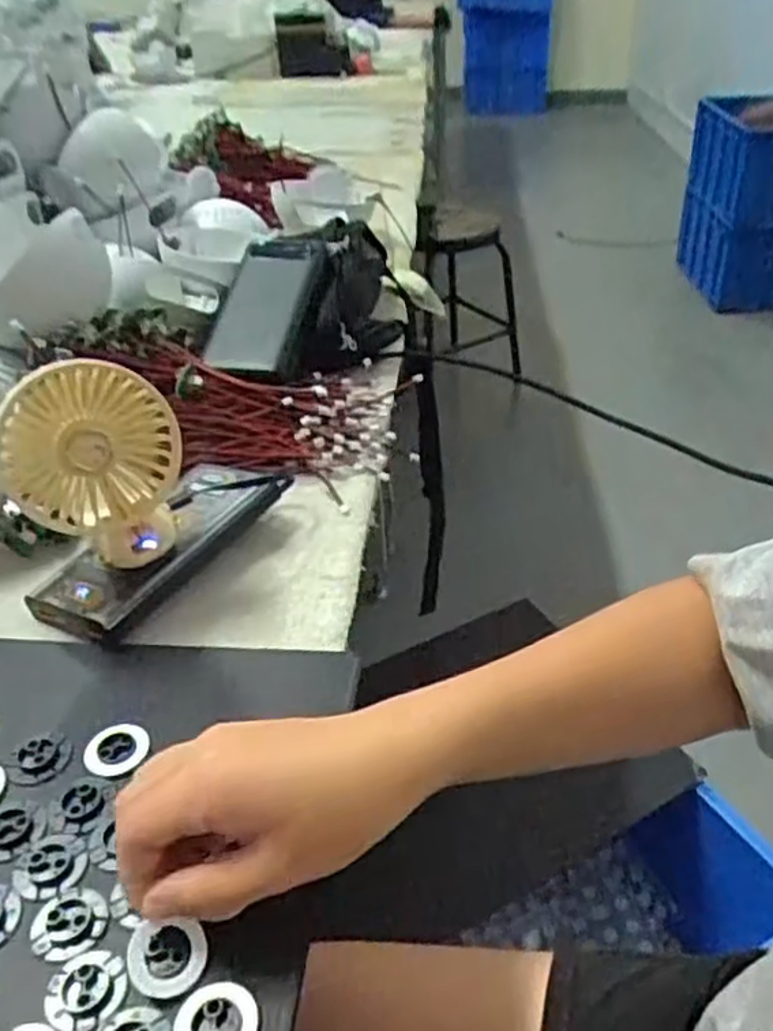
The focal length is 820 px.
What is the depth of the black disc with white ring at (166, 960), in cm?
30.2
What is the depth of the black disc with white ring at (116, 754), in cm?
38.3
